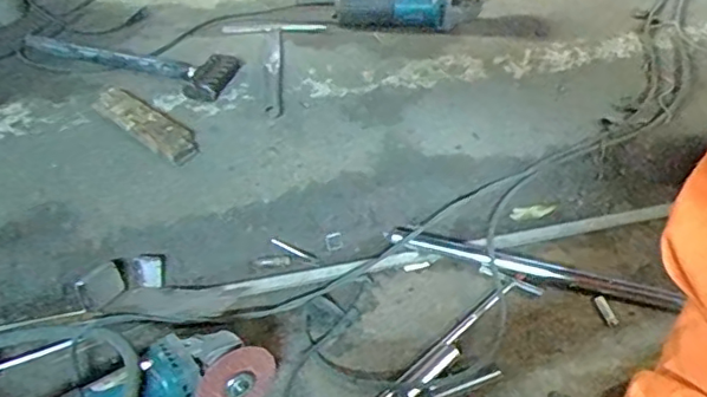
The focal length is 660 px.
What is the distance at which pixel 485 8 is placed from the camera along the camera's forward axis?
115.2cm

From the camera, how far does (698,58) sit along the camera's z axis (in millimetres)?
1037

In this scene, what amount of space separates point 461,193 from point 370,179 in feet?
0.384

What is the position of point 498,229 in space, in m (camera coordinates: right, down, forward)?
(0.180, 0.039, 0.826)

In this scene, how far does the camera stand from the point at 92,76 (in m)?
1.007

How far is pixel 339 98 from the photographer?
970mm

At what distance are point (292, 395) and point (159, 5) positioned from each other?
864 mm

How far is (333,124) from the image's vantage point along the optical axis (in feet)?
3.033

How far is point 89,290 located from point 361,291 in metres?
0.301

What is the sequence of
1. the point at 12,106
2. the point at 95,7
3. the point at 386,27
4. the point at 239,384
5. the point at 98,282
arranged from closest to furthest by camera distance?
the point at 239,384, the point at 98,282, the point at 12,106, the point at 386,27, the point at 95,7

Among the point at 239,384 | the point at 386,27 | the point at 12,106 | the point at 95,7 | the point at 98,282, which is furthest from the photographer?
the point at 95,7

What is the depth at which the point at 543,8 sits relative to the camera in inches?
46.31

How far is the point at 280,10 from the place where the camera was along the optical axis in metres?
1.175

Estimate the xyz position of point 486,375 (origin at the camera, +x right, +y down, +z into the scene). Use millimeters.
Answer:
(132, 176, 660)

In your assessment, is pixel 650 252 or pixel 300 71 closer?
pixel 650 252

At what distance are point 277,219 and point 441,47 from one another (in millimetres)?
434

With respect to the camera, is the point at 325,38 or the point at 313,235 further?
the point at 325,38

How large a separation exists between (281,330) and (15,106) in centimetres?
54.2

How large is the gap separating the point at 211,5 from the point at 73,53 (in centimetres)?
28.4

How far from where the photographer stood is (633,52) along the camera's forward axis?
3.421 ft

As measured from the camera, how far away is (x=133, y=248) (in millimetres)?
788

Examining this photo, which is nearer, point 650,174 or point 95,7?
point 650,174

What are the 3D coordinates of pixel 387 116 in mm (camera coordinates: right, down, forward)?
(48, -116, 936)
